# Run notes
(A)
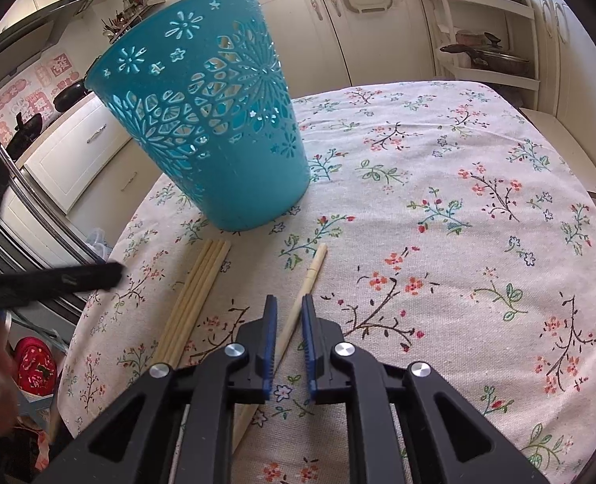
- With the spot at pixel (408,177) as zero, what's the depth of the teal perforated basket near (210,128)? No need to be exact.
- Approx. -5 centimetres.
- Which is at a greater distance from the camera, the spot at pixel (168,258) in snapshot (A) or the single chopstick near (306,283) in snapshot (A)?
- The spot at pixel (168,258) in snapshot (A).
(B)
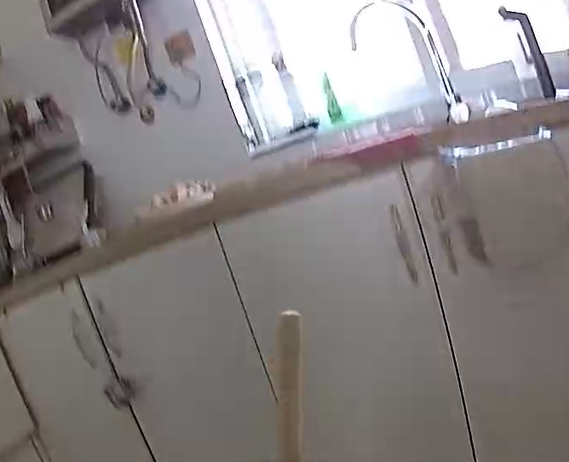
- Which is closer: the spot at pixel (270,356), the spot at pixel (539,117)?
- The spot at pixel (539,117).
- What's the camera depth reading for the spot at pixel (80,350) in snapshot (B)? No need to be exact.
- Approx. 118 centimetres.
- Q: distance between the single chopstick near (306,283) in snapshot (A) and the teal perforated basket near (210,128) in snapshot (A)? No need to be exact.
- Approx. 10 centimetres.
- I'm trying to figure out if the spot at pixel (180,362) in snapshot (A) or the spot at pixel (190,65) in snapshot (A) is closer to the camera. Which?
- The spot at pixel (190,65) in snapshot (A).
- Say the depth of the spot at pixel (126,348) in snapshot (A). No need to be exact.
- Approx. 15 centimetres.
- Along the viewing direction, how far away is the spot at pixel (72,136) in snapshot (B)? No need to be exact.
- Approx. 169 centimetres.
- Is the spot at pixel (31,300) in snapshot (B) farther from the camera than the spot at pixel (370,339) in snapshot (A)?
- Yes.
